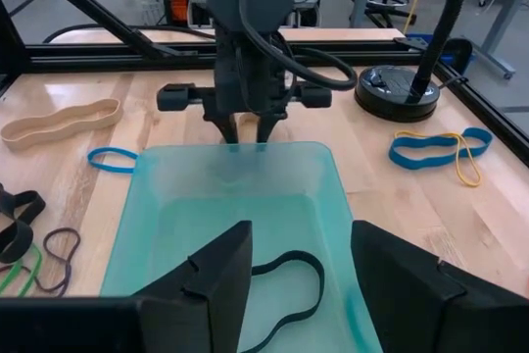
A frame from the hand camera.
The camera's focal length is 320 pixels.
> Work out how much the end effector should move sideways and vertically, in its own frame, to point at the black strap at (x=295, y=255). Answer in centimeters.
Move the gripper 1 centimeter to the right and 12 centimeters down.
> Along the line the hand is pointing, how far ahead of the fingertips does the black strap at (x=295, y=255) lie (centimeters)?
16 centimeters in the pointing direction.
